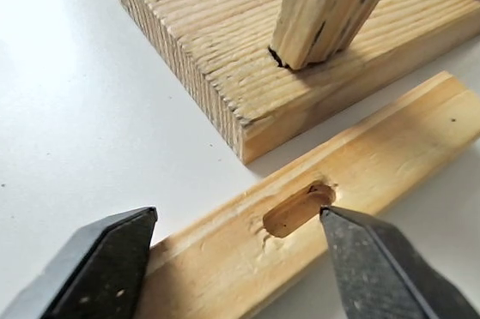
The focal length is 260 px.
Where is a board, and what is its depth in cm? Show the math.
Location: (215, 273)
Edges: (252, 188), (313, 264)
Apparent size = sqrt((313 - 252)^2 + (264 - 188)^2) = 97 px
Actual size ≈ 3.5 cm
Distance = focal length * actual size / apparent size = 260 * 3.5 / 97 = 9.4 cm
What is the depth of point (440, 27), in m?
0.14
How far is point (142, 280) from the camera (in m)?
0.09
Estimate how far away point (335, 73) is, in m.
0.12
